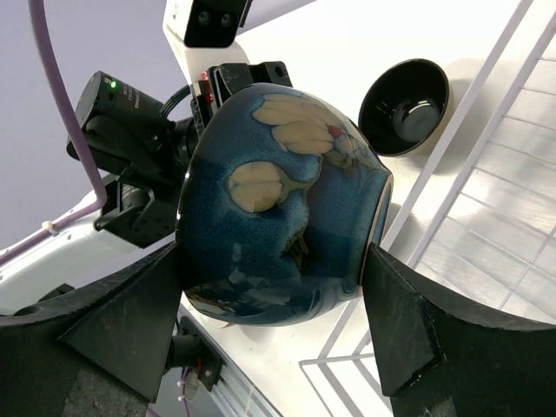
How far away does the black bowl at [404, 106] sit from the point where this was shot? 16.7 inches
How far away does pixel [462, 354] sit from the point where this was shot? 2.4 inches
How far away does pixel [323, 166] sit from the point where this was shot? 5.0 inches
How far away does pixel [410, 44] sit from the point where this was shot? 18.1 inches
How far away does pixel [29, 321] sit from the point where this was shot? 2.5 inches
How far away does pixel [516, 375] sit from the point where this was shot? 2.1 inches
